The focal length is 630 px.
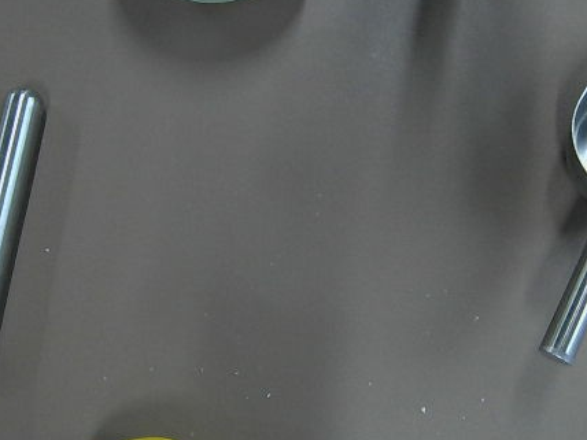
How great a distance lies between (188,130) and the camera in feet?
1.412

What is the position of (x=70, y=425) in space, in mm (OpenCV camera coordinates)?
(-143, 132, 415)

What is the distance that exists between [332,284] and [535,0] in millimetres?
235

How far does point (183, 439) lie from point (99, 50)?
0.878 ft

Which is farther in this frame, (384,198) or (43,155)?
(43,155)

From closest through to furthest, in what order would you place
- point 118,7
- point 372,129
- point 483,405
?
point 483,405 → point 372,129 → point 118,7

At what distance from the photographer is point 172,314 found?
1.367 ft

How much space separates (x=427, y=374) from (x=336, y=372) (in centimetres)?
5.7

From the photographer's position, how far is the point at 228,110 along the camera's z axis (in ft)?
1.408

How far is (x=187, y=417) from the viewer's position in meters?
0.408

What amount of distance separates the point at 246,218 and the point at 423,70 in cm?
15.4

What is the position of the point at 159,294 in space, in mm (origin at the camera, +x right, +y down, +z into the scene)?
(-87, 48, 419)

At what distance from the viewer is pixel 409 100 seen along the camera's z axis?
0.417 m

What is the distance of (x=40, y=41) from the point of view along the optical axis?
1.474ft

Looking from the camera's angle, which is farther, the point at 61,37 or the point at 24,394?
the point at 61,37

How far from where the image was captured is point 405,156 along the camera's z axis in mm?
413

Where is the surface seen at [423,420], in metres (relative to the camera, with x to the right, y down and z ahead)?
(0.081, 0.125, 0.392)

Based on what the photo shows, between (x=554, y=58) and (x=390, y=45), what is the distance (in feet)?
0.359

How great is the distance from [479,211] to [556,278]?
6.4cm

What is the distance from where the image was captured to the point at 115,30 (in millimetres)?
445

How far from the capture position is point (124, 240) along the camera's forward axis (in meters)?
0.426

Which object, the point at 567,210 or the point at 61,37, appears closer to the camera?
the point at 567,210

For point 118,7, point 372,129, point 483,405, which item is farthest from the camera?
point 118,7
